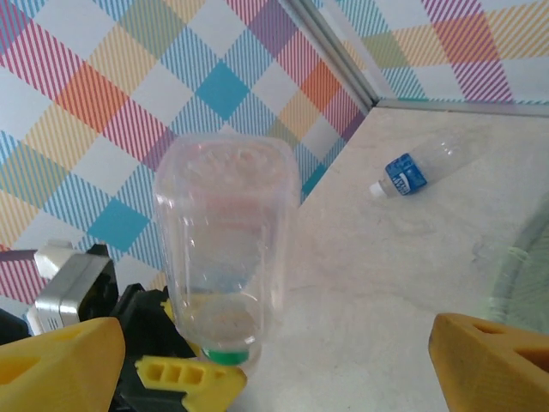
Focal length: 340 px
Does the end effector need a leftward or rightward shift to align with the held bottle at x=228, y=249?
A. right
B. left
B.
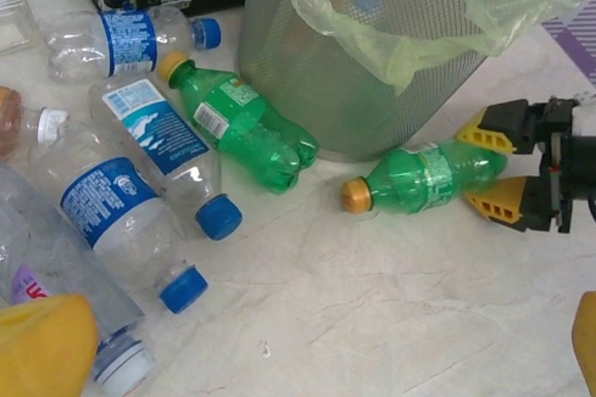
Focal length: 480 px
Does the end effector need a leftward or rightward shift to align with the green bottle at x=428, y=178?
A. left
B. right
B.
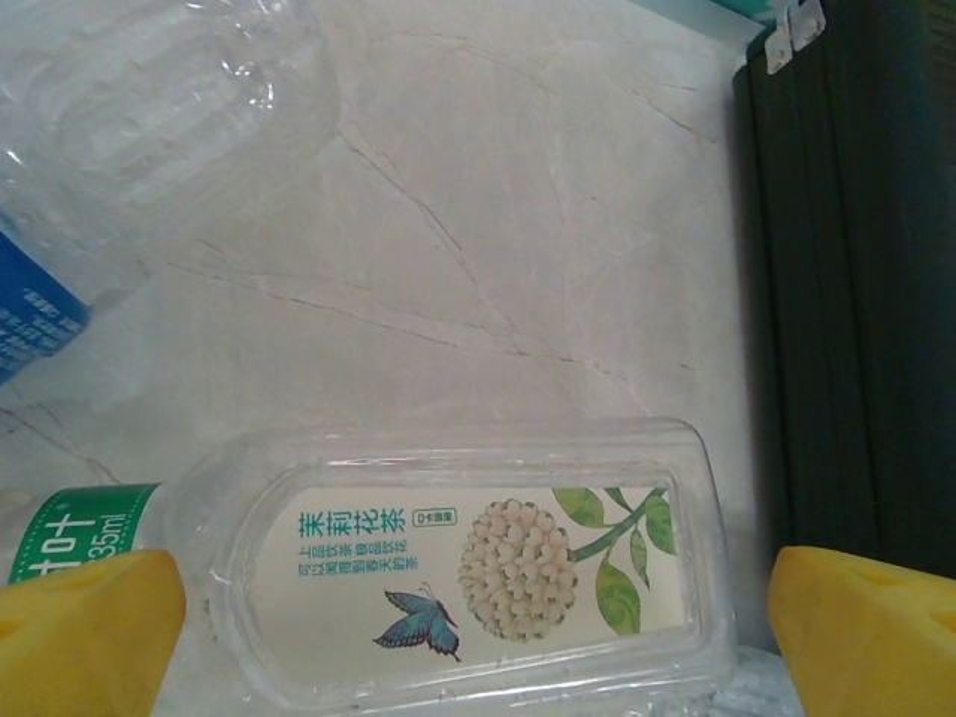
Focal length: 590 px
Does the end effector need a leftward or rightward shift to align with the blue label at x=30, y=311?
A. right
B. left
B.
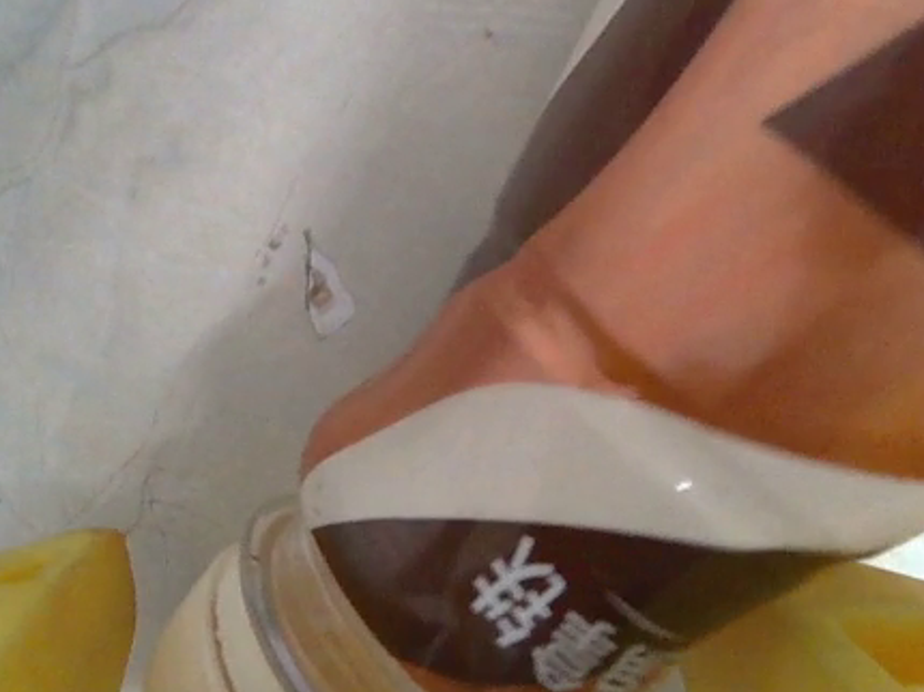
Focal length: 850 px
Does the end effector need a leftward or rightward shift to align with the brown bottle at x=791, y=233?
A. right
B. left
A.
